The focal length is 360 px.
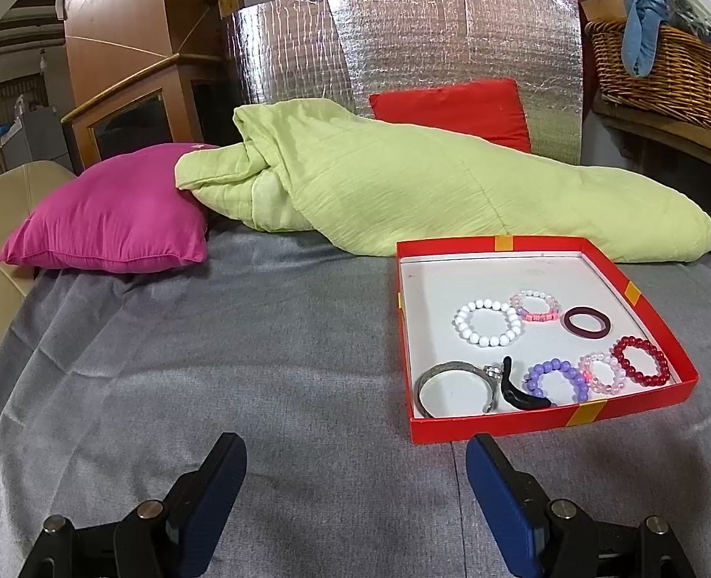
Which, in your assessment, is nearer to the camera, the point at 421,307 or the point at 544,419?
the point at 544,419

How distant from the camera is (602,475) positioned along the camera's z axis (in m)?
0.178

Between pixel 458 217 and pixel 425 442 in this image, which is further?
pixel 458 217

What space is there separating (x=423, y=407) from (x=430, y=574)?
0.418ft

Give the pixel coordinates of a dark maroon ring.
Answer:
(586,322)

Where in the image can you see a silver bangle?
(453,388)

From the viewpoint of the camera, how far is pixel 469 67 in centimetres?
82.8

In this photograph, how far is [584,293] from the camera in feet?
1.144

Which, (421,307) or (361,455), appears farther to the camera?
(421,307)

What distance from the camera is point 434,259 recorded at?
44.2 cm

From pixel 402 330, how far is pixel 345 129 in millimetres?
331

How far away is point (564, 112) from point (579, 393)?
948mm

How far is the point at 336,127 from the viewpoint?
0.492m

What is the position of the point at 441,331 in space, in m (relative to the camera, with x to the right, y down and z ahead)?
(0.082, 0.039, 0.331)

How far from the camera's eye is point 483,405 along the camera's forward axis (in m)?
0.251

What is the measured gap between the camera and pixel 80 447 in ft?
0.831

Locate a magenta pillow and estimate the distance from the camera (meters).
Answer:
(110, 224), 0.456 meters

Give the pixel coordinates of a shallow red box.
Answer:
(493, 430)

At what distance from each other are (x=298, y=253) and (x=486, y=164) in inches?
11.63

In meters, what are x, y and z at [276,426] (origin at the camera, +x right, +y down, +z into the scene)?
(-0.063, 0.108, 0.262)

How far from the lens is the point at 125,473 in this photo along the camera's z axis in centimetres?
22.6
